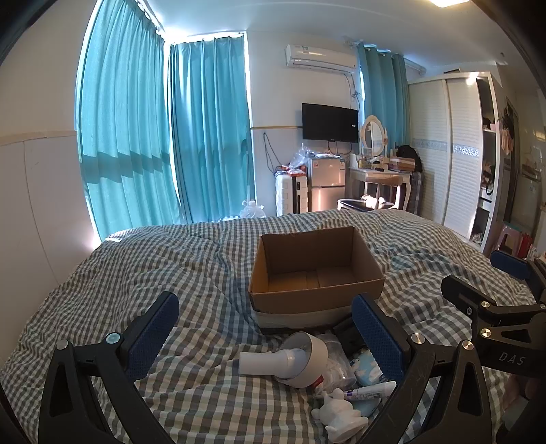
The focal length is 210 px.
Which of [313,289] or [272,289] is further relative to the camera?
[272,289]

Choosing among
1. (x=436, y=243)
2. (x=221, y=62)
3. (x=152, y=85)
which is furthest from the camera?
(x=221, y=62)

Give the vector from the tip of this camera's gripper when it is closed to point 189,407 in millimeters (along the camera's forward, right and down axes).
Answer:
(27, -81, 152)

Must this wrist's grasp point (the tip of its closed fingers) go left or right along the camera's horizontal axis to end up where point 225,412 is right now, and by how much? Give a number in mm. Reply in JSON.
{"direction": "left", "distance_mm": 43}

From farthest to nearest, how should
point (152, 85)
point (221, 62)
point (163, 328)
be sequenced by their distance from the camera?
point (221, 62), point (152, 85), point (163, 328)

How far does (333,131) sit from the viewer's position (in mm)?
2169

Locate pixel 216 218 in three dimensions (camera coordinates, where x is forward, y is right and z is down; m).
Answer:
(2.564, -0.606, -0.203)

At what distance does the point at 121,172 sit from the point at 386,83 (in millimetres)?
3185

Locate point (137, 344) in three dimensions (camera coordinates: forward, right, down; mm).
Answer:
(61, -48, 42)

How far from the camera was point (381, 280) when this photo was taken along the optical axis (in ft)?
0.944

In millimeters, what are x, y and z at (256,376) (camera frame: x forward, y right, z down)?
(233, -11, 188)

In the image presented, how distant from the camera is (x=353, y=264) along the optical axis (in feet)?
1.518

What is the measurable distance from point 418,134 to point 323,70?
155.7cm

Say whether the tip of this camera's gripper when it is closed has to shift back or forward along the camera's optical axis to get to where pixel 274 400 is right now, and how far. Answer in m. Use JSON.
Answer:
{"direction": "forward", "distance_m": 0.066}

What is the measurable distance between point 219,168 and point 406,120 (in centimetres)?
269.8

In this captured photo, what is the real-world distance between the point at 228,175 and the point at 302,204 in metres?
0.949

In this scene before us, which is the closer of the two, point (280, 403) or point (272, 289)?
point (280, 403)

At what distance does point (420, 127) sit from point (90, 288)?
11.423 feet

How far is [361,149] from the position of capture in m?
2.233

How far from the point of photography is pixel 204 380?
0.669 feet

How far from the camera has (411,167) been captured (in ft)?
6.648

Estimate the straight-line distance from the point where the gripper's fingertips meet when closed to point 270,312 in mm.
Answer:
212

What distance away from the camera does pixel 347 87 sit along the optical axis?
6.615 feet

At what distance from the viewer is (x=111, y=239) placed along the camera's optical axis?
723 millimetres

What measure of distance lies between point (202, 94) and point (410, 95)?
111.00 inches

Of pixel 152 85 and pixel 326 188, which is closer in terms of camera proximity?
pixel 152 85

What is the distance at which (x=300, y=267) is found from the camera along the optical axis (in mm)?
500
